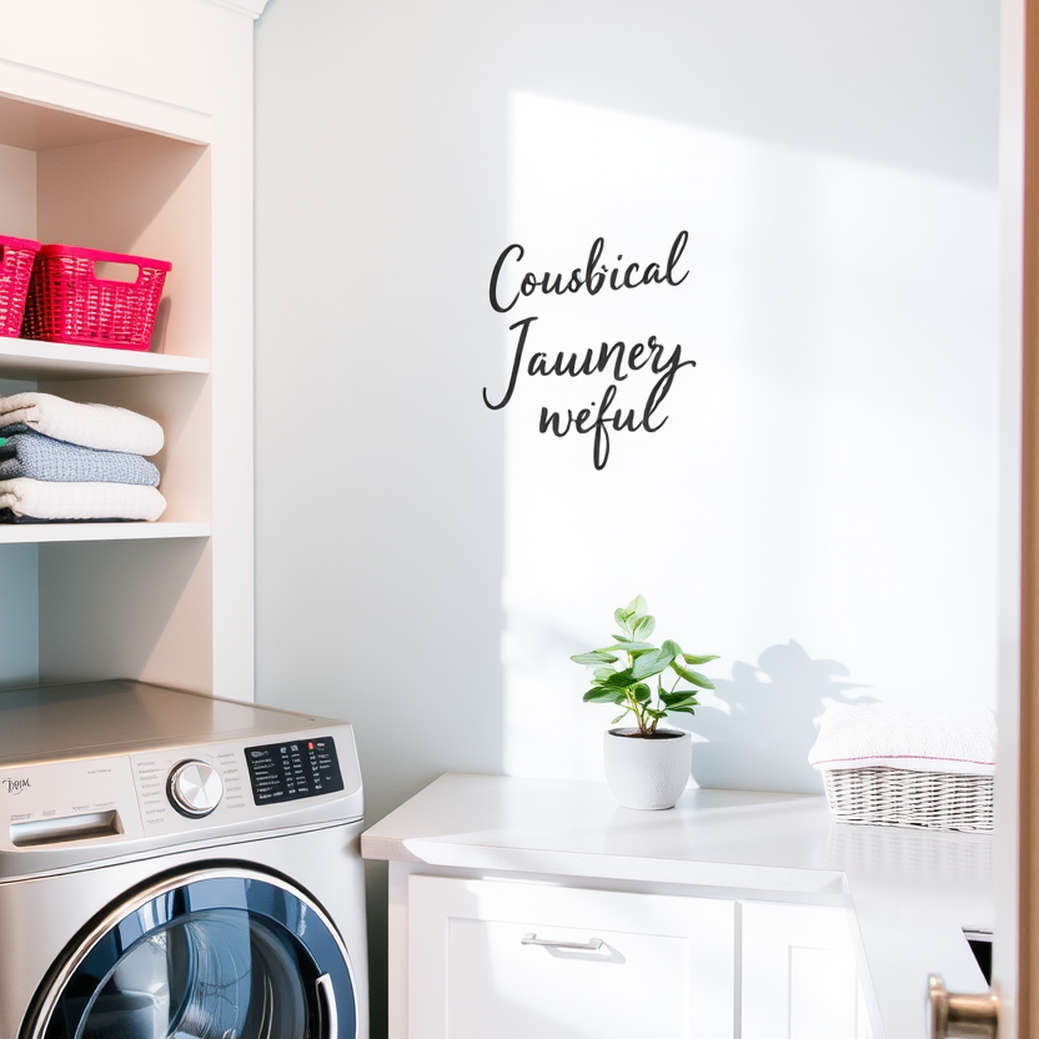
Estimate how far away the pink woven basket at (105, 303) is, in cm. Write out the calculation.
Opposite edges: (29, 286), (158, 307)
Physical size ≈ 23.6 cm
Size in the image = sqrt((158 - 29)^2 + (307 - 286)^2) = 131 px
Focal length ≈ 1350 px
Distance = focal length * physical size / size in the image = 1350 * 23.6 / 131 = 243.2 cm
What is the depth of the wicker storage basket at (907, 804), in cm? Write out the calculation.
Opposite edges: (825, 792), (993, 804)
Physical size ≈ 25.6 cm
Size in the image = sqrt((993 - 825)^2 + (804 - 792)^2) = 168 px
Distance = focal length * physical size / size in the image = 1350 * 25.6 / 168 = 205.7 cm
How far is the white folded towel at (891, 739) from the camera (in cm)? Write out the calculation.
Opposite edges: (817, 737), (996, 742)
Physical size ≈ 26.9 cm
Size in the image = sqrt((996 - 817)^2 + (742 - 737)^2) = 179 px
Distance = focal length * physical size / size in the image = 1350 * 26.9 / 179 = 202.9 cm
